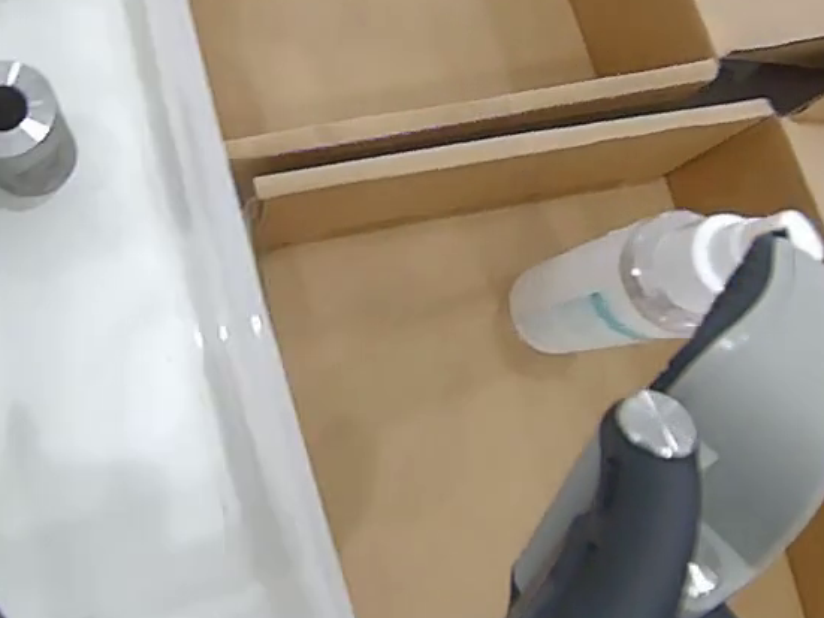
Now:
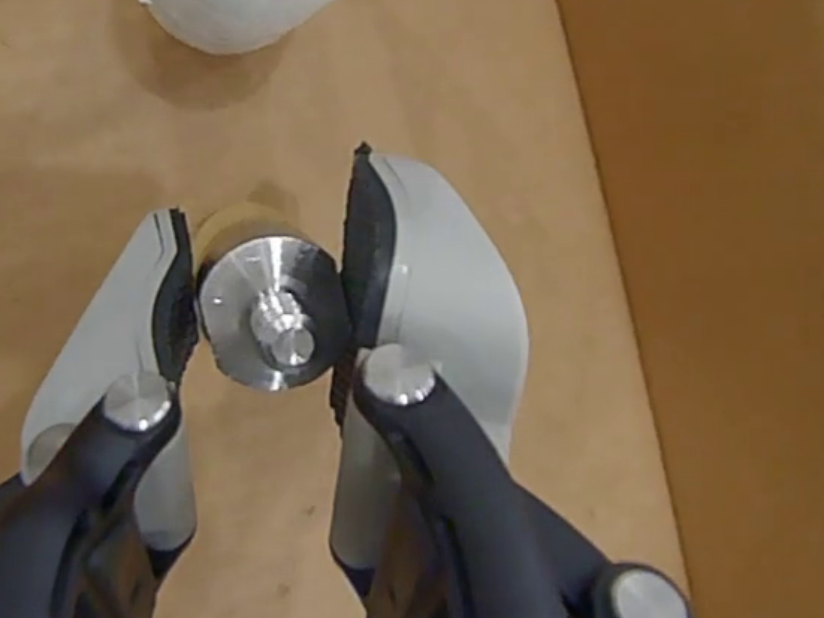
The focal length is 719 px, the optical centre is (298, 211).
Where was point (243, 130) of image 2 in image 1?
[554, 394]
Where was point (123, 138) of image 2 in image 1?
[495, 393]
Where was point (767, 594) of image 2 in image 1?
out of view
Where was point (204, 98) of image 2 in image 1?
[535, 375]
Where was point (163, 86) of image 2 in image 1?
[515, 367]
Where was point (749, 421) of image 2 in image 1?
out of view
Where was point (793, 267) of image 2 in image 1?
out of view
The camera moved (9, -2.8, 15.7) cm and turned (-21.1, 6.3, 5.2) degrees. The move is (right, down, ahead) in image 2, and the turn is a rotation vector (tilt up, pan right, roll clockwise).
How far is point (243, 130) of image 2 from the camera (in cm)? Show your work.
In image 1: (554, 394)
Lens distortion: small
Without the rotation = (554, 394) rotated by (21.1, -6.3, -5.2) degrees = (466, 104)
Shift in x = 466 - 243 = 223 px
Pixels from centre = 466 - 298 = 168 px
Depth = (focal length * move right - pixels from centre * move ahead) / shift = (719 * 9 - 168 * 15.7) / 223 = (6471 - 2637.6) / 223 = 3833.4 / 223 = 17.2 cm
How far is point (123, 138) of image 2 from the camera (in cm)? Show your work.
In image 1: (495, 393)
Lens distortion: small
Without the rotation = (495, 393) rotated by (21.1, -6.3, -5.2) degrees = (412, 109)
Shift in x = 412 - 123 = 289 px
Pixels from centre = 412 - 298 = 114 px
Depth = (focal length * move right - pixels from centre * move ahead) / shift = (719 * 9 - 114 * 15.7) / 289 = (6471 - 1789.8) / 289 = 4681.2 / 289 = 16.2 cm
